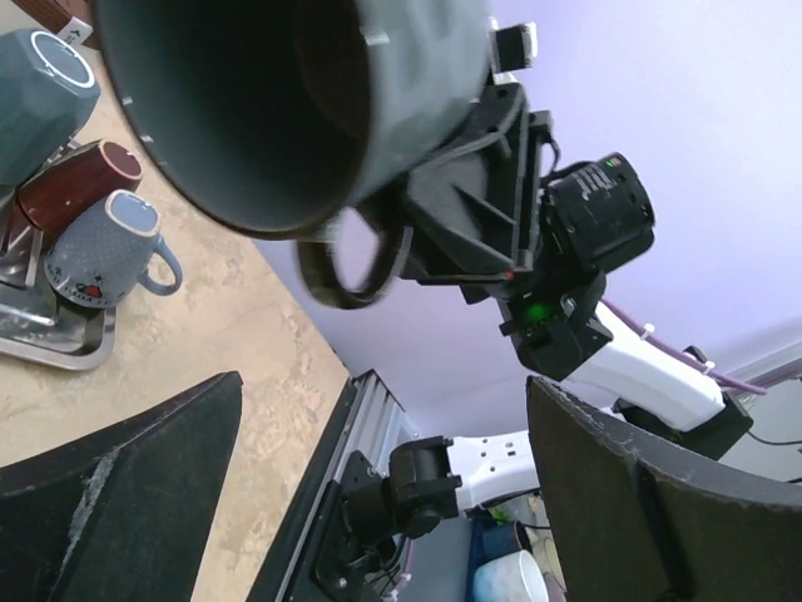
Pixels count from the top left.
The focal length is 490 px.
1. Does the gripper move away from the metal tray @ (48, 331) when it travels right? Answer in JSON.
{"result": true}
2. which way from the jaws is the mug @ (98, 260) in the image, right or left? Answer in JSON.
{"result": "left"}
3. Will the fingertips stop short of the mug if the gripper is pushed forward 0.5 meters? Answer in JSON.
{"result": false}
